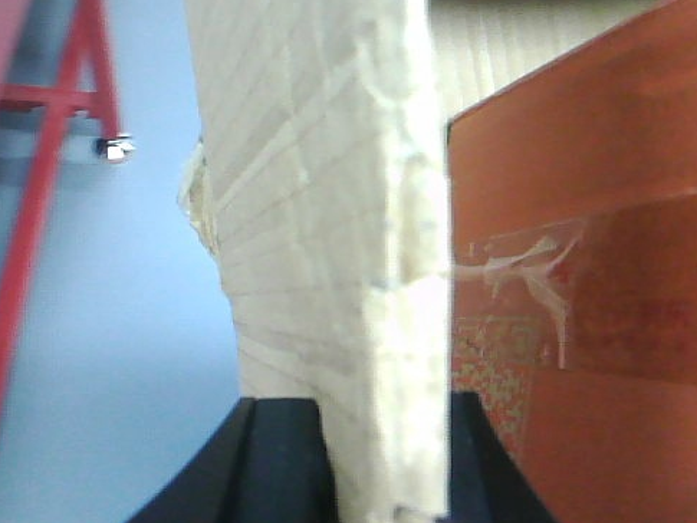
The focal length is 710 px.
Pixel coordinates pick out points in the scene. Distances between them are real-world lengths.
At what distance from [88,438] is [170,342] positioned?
18.9 centimetres

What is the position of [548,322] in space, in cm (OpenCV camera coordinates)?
(5.5, 1.7, 19.9)

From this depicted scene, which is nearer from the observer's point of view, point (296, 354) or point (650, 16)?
point (296, 354)

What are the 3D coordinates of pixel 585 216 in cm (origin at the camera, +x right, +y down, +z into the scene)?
(6.2, -1.2, 18.7)

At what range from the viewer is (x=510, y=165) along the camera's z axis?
9.41 inches

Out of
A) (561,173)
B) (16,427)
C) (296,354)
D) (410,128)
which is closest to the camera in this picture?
(410,128)

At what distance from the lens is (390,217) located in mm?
82

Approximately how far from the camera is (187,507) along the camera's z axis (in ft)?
0.257

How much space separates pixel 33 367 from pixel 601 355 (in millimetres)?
1055

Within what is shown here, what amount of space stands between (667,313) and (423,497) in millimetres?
94

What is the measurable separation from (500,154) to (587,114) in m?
0.054

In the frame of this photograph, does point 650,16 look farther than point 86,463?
No

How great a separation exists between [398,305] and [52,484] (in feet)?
3.699

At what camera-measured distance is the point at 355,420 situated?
0.087 m

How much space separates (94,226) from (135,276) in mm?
116

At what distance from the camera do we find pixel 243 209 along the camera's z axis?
165 millimetres

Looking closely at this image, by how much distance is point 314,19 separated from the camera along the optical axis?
0.100 metres

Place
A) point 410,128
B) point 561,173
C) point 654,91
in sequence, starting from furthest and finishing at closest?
point 561,173, point 654,91, point 410,128

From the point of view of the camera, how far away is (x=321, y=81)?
0.325 ft

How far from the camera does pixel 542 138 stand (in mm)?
219

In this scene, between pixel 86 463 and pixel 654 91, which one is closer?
pixel 654 91

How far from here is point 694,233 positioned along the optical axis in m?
0.144

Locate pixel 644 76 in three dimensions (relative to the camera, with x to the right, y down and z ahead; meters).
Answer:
(0.069, -0.043, 0.165)
